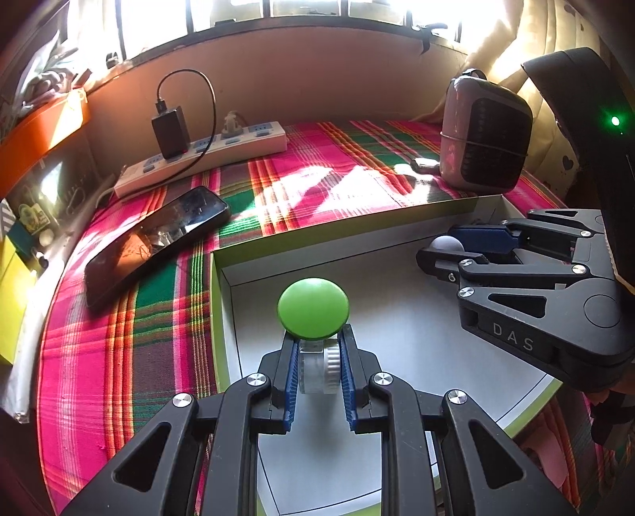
If a tool sweeps the white cap seen at (x=320, y=367) leftward in the camera image, does the white cap seen at (x=320, y=367) get closer to the white power strip seen at (x=206, y=156)?
Yes.
To move the black phone seen at (x=159, y=241) toward the frame edge it is already nearest, should the wrist yaw left or right?
Right.
Drag the pale cap seen at (x=447, y=242) horizontally toward the nearest side edge of the frame. Which of its sides is at the back, left or right?
Left.
When a scanner sweeps this picture from top to bottom, does it reach the white power strip seen at (x=206, y=156) later than the pale cap seen at (x=447, y=242)?
No.
If the photo were mistakenly rotated 180 degrees and then flipped left-to-right, which side of centre would the black phone seen at (x=159, y=241) be on, right or left?
Left.
If this photo were cropped to just its right half, would most of the white power strip seen at (x=206, y=156) survive the crop?
No.
